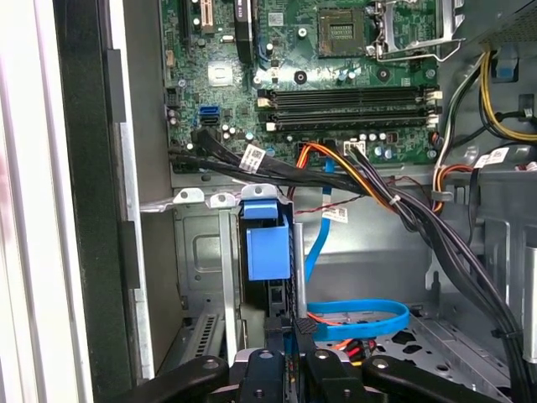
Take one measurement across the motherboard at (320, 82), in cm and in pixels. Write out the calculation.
True span ≈ 24.4 cm
Edges: (164, 82), (436, 82)
Span in the image = 436 - 164 = 272 px
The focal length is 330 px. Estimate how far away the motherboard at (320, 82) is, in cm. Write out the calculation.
Distance = focal length × true span / span in the image = 330 × 24.4 / 272 = 29.6 cm
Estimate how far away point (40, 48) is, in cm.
13.8
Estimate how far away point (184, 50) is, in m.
0.29
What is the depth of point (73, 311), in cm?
14.8
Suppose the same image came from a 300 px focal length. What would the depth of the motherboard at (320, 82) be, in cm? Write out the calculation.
Distance = focal length × true span / span in the image = 300 × 24.4 / 272 = 26.9 cm
